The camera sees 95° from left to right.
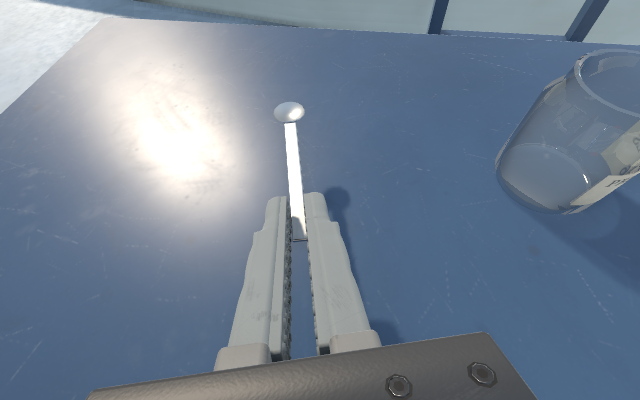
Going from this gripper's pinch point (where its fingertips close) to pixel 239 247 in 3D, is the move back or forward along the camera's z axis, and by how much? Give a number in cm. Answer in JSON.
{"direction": "forward", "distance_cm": 5.5}

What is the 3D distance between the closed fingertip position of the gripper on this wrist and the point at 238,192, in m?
0.10

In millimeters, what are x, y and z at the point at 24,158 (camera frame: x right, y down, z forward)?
(-286, -40, 283)

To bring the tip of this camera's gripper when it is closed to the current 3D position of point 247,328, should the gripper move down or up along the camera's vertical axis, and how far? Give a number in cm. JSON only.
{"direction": "down", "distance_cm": 3.0}

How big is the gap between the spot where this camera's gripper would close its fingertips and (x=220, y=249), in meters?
0.09

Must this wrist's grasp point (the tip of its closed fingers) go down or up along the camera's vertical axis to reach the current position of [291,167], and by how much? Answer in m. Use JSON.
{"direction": "up", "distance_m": 0.026}

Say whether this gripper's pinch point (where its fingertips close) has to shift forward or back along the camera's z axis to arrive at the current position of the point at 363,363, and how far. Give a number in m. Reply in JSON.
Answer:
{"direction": "back", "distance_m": 0.111}

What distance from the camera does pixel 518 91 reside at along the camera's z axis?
11.62 inches

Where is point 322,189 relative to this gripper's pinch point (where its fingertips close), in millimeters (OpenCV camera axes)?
(15, -13, 78)

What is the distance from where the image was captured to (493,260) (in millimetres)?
207

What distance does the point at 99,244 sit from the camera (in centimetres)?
23.0

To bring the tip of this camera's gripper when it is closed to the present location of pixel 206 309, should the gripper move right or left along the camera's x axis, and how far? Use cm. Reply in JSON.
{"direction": "left", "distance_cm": 6.4}

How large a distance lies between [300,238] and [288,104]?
11.7 centimetres

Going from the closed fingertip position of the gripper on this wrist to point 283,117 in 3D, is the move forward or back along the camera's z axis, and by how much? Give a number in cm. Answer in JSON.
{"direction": "forward", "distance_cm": 5.7}

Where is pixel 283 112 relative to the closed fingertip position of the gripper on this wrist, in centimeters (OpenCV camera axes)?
(-1.5, -7.2, 5.8)

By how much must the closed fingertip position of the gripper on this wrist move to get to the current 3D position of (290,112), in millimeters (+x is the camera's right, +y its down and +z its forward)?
(-10, -73, 60)

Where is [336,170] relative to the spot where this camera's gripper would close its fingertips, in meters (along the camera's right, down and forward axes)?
(0.027, -0.030, 0.088)

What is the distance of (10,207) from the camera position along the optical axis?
0.25 m
